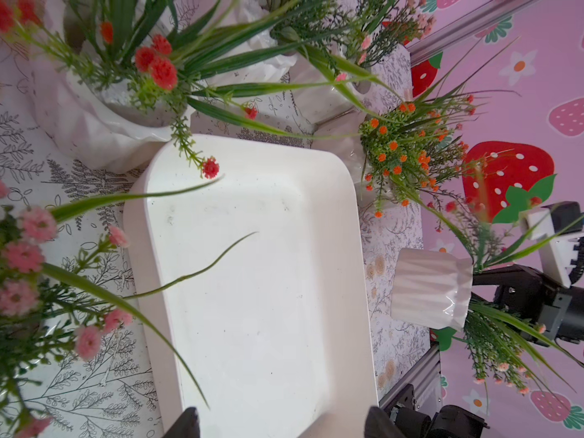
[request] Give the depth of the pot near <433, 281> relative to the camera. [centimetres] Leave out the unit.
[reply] 32.7
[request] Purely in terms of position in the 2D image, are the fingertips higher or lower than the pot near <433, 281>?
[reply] lower
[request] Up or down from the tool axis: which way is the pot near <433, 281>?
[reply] down
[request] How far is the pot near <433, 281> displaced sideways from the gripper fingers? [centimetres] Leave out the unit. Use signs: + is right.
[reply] +17.3
